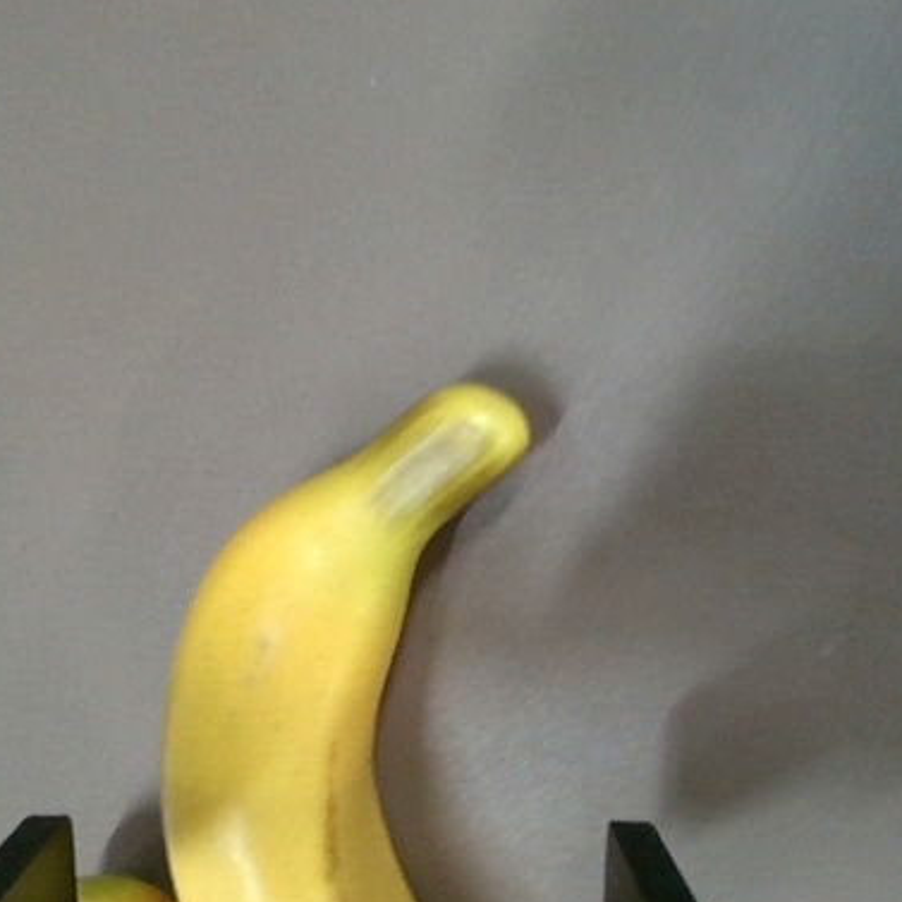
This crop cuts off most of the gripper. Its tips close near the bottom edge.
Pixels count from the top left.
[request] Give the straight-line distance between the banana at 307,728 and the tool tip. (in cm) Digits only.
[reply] 3.0
